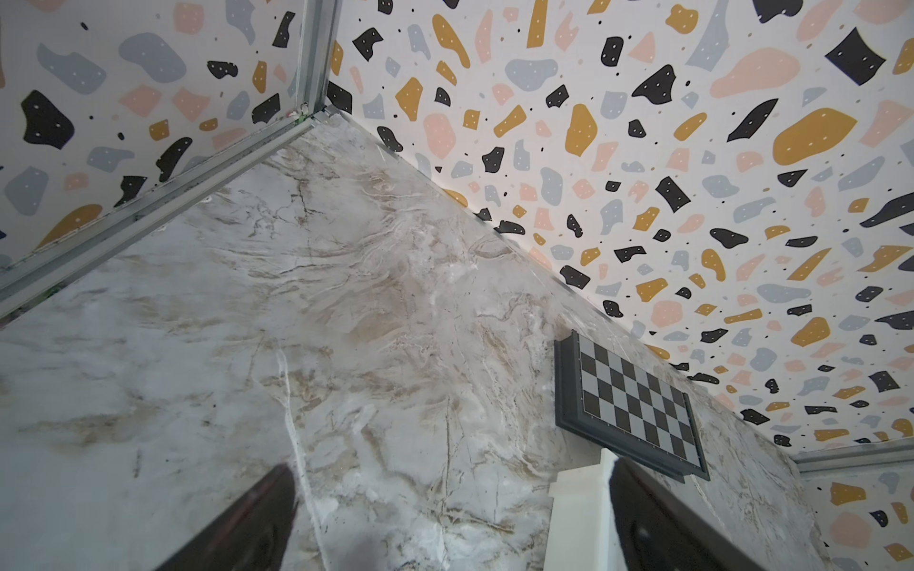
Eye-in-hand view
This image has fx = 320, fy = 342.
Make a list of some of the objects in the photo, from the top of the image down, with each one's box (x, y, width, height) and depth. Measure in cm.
black checkered board: [579, 336, 122, 132]; 44.5 cm
white plastic container: [544, 449, 83, 122]; 29.8 cm

